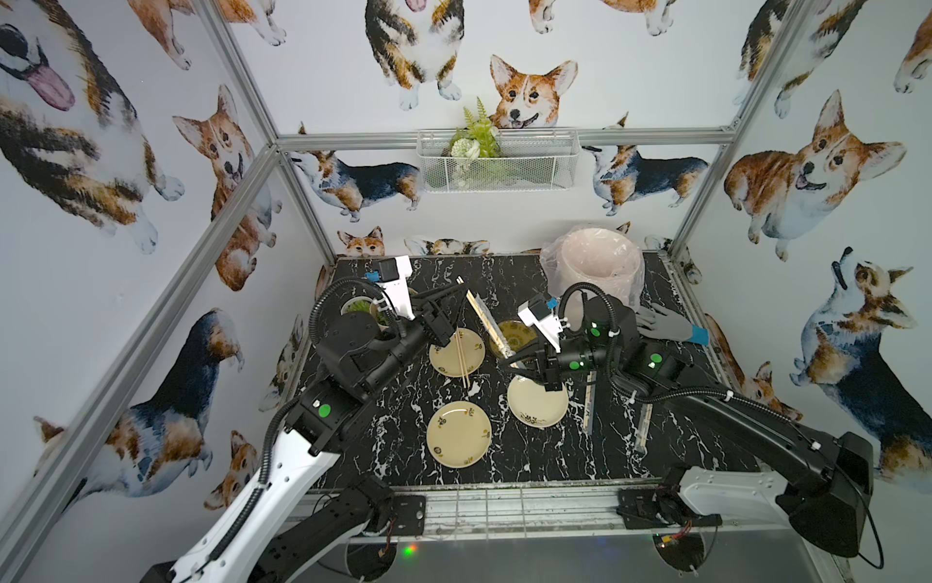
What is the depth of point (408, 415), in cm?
89.9
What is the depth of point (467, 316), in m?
1.085
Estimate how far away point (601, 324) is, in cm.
52.6
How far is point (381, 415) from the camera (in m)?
0.896
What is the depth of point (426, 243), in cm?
126.2
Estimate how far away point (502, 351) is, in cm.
61.9
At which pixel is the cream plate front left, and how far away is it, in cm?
(457, 431), 85.7 cm
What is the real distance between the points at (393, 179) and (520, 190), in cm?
39.4
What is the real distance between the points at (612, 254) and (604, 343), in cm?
45.4
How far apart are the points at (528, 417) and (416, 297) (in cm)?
48.9
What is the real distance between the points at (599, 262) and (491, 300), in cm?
34.1
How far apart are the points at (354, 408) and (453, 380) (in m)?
0.518
